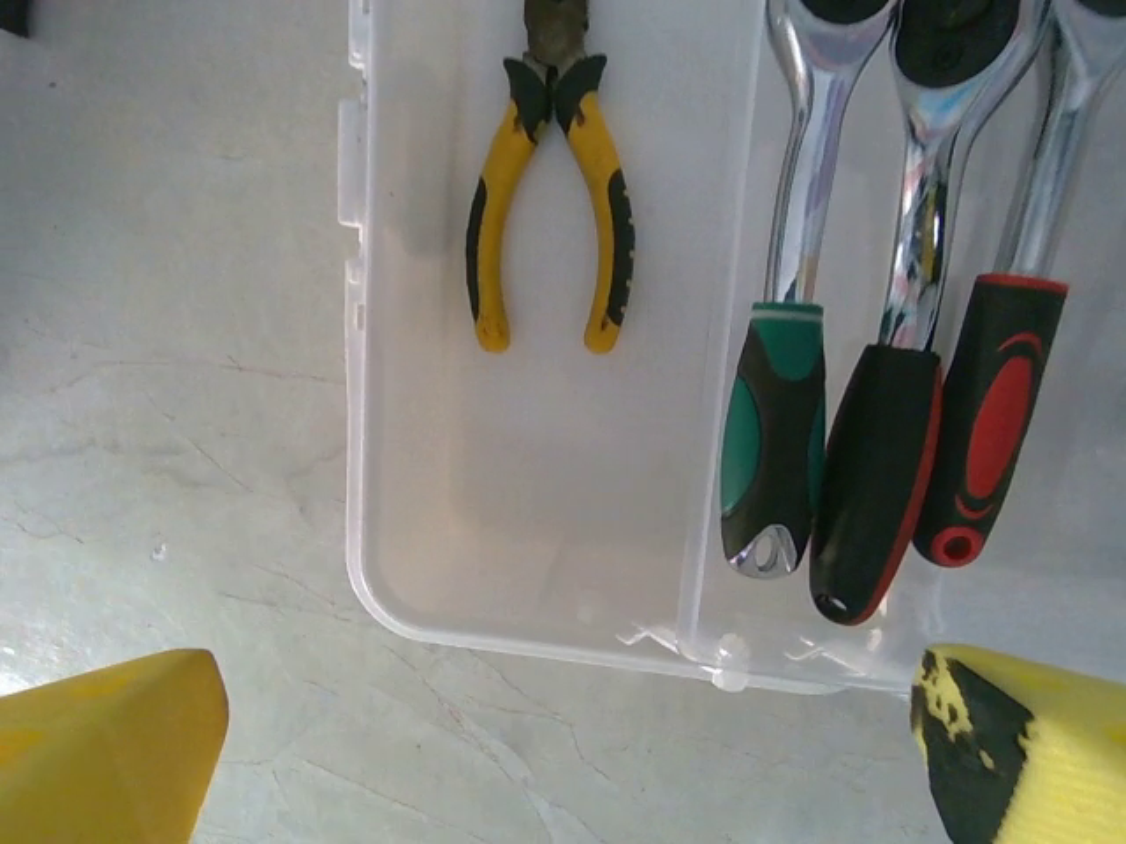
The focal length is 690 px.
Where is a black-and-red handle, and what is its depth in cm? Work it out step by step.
Location: (1014, 312)
Edge pixels: (941, 565), (1023, 276)
Apparent size = sqrt((1023 - 941)^2 + (565 - 276)^2) = 300 px
True size ≈ 6.7 cm
Distance = focal length * true size / apparent size = 690 * 6.7 / 300 = 15.4 cm
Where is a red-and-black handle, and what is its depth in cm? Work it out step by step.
Location: (885, 429)
Edge pixels: (849, 623), (899, 348)
Apparent size = sqrt((899 - 849)^2 + (623 - 348)^2) = 280 px
True size ≈ 6.5 cm
Distance = focal length * true size / apparent size = 690 * 6.5 / 280 = 16.0 cm
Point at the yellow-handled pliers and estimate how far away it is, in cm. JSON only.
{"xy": [556, 78], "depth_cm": 22.6}
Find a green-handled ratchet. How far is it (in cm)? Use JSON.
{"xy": [827, 39], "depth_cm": 14.4}
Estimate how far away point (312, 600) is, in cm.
28.9
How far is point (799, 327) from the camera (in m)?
0.157
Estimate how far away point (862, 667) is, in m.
0.164
